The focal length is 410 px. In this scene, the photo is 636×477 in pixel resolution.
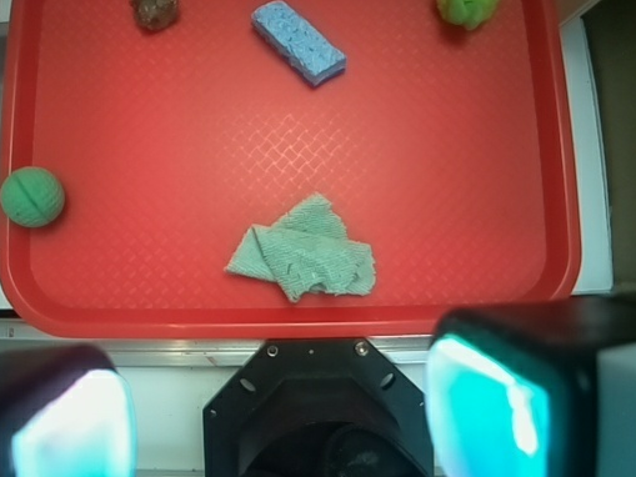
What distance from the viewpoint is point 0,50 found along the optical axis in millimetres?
272

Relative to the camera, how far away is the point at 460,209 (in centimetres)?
30.4

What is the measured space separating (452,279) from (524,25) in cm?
20.7

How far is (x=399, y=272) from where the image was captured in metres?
0.30

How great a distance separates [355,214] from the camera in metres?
0.29

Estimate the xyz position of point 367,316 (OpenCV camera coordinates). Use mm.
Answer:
(34, 53, 286)

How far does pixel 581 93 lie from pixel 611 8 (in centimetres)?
6.6

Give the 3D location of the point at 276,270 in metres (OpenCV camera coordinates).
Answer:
(-0.026, 0.021, 0.265)

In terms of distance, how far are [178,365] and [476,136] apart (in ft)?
0.88

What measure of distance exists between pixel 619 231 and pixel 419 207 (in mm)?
159

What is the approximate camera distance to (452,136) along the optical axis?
1.003 feet

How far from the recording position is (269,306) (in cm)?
28.5

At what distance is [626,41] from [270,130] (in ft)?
0.88

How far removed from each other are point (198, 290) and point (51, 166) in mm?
137

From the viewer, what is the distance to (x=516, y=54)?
31.5 centimetres

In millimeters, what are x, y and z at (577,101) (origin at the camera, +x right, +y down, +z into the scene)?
(204, -106, 321)

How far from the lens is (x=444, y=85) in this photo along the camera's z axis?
30.7cm

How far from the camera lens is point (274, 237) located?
0.870 ft
